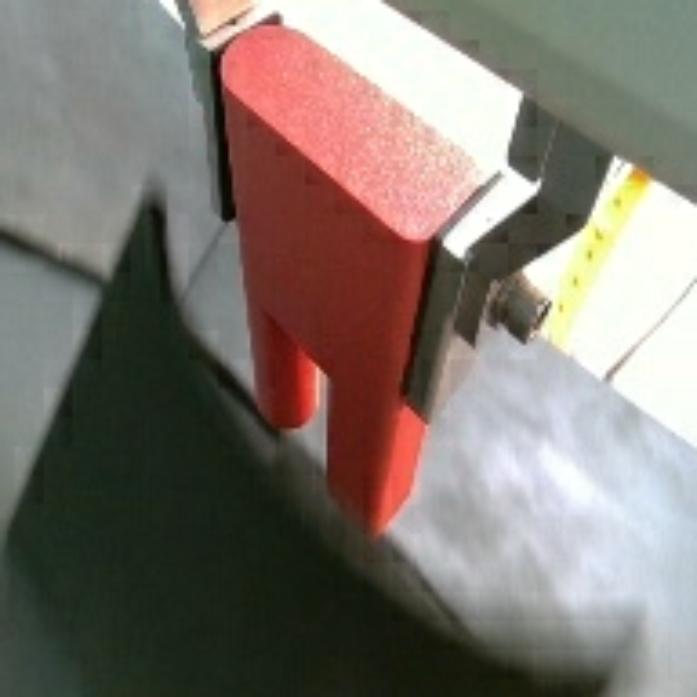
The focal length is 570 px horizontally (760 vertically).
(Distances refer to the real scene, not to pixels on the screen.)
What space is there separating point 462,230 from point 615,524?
289 millimetres

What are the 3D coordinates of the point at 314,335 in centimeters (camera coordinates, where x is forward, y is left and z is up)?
(14.9, 0.9, 0.2)

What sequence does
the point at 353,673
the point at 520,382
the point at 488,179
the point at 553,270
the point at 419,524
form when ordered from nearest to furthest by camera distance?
the point at 353,673 < the point at 488,179 < the point at 419,524 < the point at 520,382 < the point at 553,270

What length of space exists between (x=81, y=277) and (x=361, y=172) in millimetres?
300

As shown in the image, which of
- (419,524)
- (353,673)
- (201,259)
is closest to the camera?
(353,673)

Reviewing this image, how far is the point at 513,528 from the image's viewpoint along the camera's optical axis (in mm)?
337

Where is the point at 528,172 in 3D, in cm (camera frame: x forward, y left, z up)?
(10.7, -3.2, 2.4)

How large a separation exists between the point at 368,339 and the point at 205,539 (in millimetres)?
49

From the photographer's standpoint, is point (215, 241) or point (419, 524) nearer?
point (419, 524)

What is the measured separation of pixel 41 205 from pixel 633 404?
400 millimetres

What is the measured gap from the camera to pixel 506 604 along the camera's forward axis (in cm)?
30.8

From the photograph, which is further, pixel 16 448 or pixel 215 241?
pixel 215 241

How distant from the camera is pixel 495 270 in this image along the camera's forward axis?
107 millimetres

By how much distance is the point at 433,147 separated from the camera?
11.9 cm

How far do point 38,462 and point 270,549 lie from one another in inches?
2.81

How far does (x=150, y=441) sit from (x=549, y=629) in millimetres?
253

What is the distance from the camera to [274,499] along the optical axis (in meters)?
0.104

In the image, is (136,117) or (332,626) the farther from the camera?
(136,117)

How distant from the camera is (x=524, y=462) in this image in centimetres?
36.7

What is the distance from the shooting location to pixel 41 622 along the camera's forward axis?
12.0cm

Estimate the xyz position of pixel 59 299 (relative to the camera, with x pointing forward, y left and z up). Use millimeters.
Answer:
(303, 160, 21)

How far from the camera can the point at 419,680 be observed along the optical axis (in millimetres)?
88

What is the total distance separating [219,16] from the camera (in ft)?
0.454
